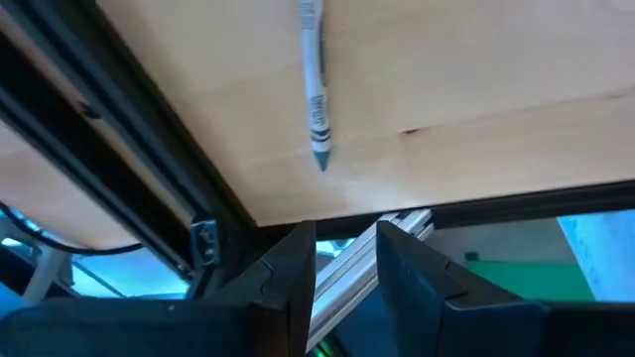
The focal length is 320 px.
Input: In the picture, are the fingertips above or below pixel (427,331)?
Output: above
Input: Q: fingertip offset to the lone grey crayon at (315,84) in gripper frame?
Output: 1.2cm to the left; 4.7cm up; 4.2cm forward
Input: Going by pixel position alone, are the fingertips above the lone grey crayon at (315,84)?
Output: no
